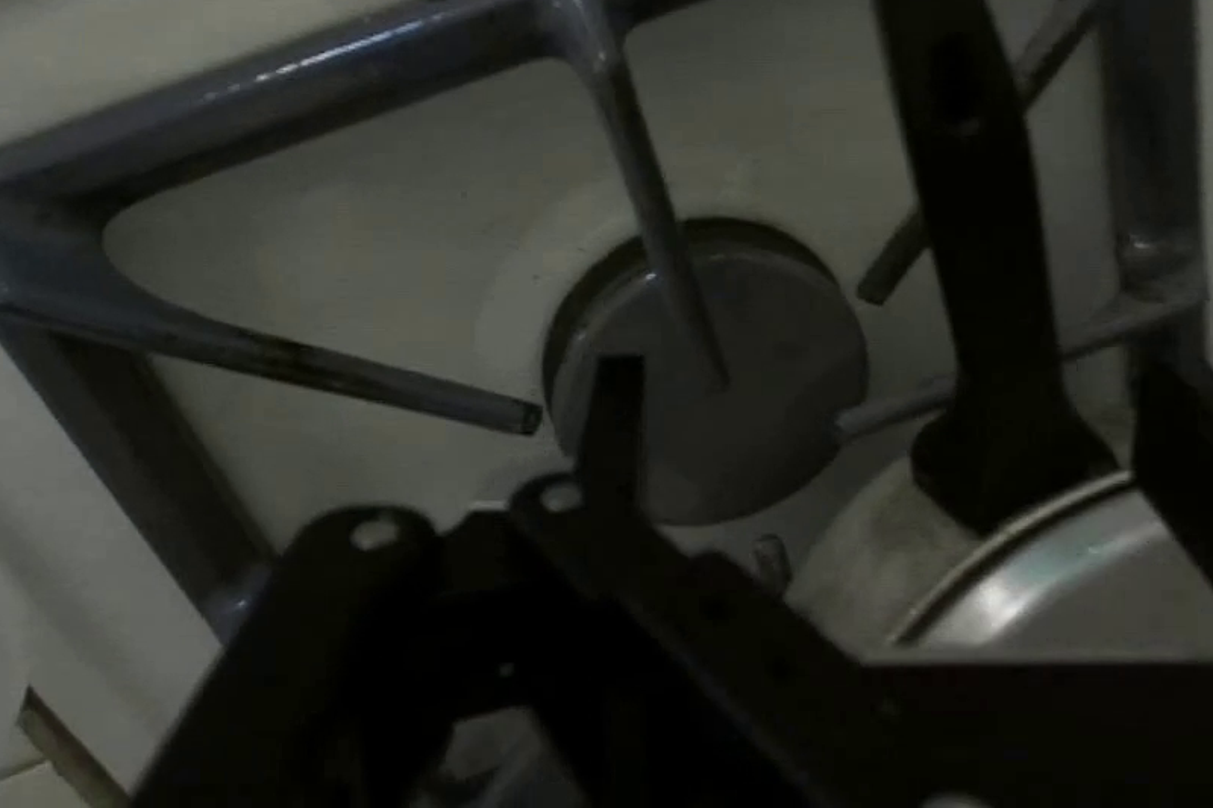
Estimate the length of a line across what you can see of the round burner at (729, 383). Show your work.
Real size ≈ 8.2 cm
Edges: (588, 271), (828, 462)
Apparent size = √((828 − 588)² + (462 − 271)²) = 307 px
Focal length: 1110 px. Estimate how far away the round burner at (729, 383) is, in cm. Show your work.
Distance = focal length × real size ÷ apparent size = 1110 × 8.2 ÷ 307 = 29.6 cm
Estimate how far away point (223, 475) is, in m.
0.277
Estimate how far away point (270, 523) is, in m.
0.287
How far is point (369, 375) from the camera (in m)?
0.224
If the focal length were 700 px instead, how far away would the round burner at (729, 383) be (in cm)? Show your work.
Distance = focal length × real size ÷ apparent size = 700 × 8.2 ÷ 307 = 18.7 cm
